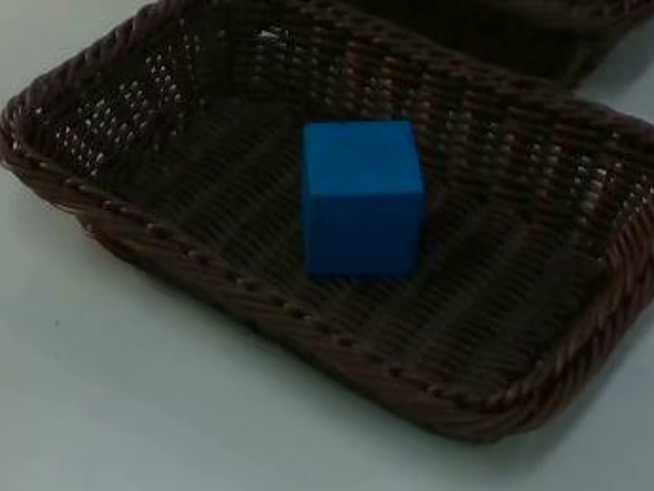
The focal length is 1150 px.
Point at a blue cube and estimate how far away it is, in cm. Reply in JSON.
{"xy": [364, 192], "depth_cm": 49.2}
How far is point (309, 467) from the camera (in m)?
0.47
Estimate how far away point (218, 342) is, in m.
0.52
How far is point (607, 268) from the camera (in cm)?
52.4
